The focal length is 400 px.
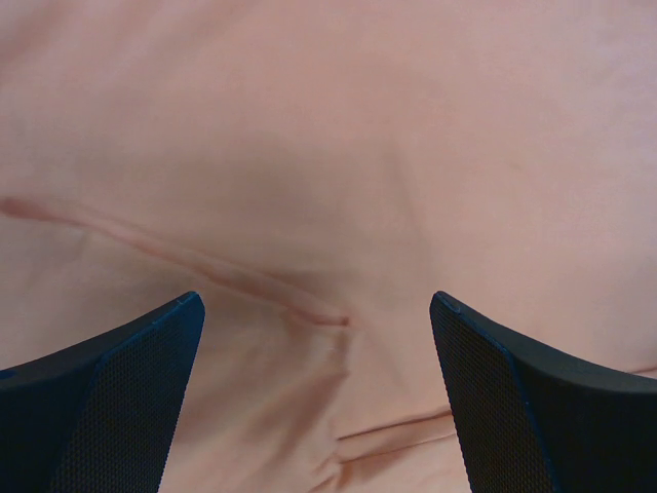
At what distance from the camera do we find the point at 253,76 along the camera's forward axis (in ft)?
0.520

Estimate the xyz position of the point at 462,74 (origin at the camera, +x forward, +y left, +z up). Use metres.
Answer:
(0.190, -0.062, 0.084)

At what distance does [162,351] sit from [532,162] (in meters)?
0.200

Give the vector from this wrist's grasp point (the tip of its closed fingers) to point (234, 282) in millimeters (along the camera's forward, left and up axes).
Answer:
(21, 34, 5)

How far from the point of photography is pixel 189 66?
15.0 centimetres

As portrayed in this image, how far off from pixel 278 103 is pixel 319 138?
22mm

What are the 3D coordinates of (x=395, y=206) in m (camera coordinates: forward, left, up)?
(0.190, -0.030, 0.021)

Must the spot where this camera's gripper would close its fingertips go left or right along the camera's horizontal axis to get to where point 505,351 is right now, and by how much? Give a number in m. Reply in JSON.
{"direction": "right", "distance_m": 0.045}

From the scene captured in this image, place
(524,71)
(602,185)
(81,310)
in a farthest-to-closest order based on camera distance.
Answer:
(602,185), (524,71), (81,310)

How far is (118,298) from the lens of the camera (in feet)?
0.510

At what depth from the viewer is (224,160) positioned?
6.31 inches

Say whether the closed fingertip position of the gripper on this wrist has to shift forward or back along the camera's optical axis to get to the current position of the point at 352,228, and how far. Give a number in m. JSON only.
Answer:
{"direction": "forward", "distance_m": 0.035}

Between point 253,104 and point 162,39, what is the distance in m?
0.039

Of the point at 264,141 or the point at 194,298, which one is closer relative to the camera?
the point at 194,298

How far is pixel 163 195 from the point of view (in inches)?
6.09

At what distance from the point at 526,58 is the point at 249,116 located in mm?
144

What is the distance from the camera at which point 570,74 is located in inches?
8.36

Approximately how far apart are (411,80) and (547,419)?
15.5 cm

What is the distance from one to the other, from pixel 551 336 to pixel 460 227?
0.100 m

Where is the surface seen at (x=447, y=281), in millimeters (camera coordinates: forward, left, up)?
(208, -60, -16)

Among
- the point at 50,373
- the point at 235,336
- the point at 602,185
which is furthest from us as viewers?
the point at 602,185

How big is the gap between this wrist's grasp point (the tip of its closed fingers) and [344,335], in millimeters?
50

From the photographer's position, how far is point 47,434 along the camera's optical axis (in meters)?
0.070

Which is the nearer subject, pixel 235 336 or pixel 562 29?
pixel 235 336

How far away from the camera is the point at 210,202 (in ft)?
0.529

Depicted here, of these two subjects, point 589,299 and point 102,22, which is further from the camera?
point 589,299

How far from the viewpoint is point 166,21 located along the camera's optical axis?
5.70 inches
